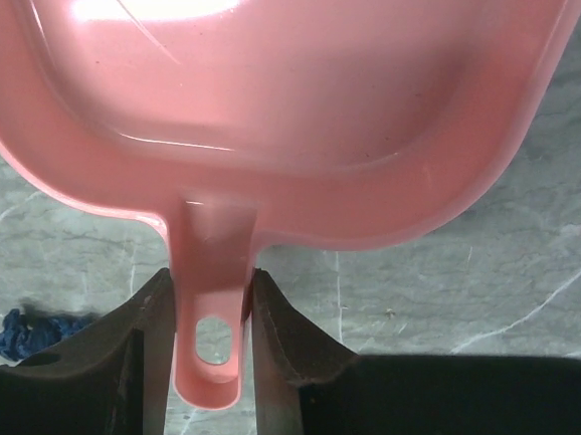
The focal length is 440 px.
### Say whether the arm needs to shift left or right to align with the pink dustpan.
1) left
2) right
2) right

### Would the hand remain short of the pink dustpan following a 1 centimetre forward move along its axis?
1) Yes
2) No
1) Yes

